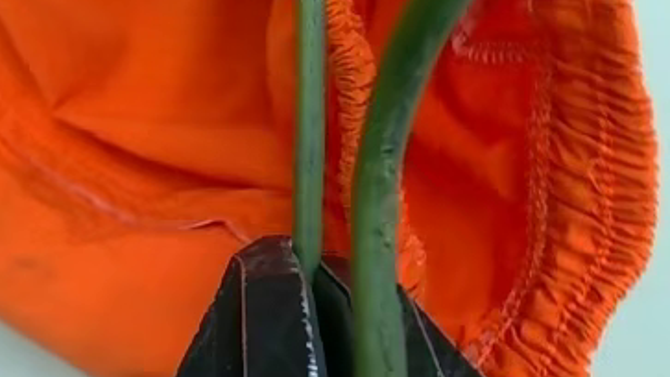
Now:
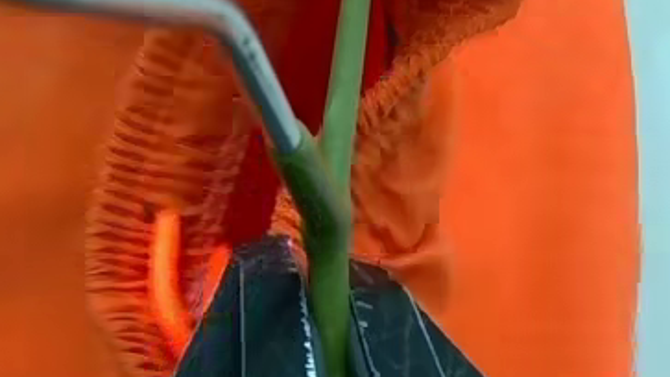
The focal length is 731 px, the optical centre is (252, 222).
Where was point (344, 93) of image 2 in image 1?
moved
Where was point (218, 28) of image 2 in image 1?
moved
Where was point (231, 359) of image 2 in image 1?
on the gripper
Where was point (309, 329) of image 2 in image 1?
on the gripper
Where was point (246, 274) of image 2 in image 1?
on the gripper
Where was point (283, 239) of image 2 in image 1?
on the gripper
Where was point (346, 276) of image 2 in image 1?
on the gripper
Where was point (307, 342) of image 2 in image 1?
on the gripper
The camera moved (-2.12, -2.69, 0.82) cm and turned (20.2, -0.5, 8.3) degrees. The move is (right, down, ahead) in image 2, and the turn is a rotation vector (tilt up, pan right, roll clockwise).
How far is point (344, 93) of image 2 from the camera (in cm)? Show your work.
Same point in image 1: it moved, so can't triangulate
Estimated depth ≈ 9.1 cm
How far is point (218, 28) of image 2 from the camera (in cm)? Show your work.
Same point in image 1: it moved, so can't triangulate
Estimated depth ≈ 6.6 cm
